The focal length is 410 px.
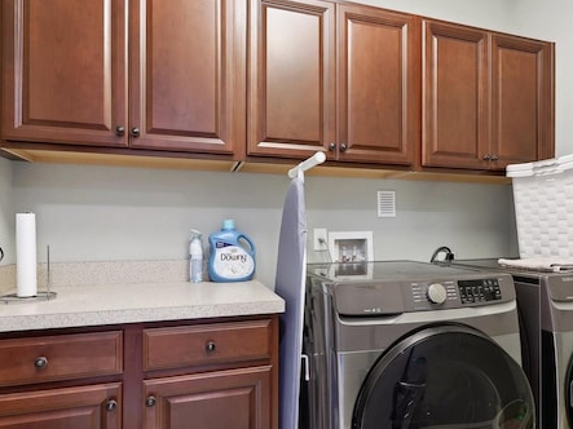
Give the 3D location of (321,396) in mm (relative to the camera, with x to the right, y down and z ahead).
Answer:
(118, 601, 1319)

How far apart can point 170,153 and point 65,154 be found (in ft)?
1.32

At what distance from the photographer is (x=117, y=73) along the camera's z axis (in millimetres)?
1623

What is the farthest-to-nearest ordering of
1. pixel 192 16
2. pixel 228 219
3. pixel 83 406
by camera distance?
pixel 228 219, pixel 192 16, pixel 83 406

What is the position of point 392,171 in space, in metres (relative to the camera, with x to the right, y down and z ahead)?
(0.54, -0.22, 2.00)

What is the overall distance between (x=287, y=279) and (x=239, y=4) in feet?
3.78

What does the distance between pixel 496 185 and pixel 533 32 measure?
921mm

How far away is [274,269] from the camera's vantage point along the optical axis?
2.11 meters

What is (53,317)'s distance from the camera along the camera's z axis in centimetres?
125

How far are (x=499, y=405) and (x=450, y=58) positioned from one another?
1562 millimetres

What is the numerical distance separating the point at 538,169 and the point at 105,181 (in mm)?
2032

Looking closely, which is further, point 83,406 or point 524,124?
point 524,124

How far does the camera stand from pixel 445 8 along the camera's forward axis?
2410 mm

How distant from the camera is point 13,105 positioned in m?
1.53

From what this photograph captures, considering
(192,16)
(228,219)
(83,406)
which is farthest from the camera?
(228,219)

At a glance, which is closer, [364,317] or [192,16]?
[364,317]

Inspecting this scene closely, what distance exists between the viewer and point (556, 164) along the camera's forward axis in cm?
175

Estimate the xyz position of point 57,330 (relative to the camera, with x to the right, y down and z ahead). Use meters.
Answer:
(-0.68, 0.35, 1.27)

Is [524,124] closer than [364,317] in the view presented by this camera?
No

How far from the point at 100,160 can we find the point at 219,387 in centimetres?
111

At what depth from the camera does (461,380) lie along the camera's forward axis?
130 centimetres

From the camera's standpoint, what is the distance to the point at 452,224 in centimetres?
238

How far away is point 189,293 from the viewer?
1.60 metres
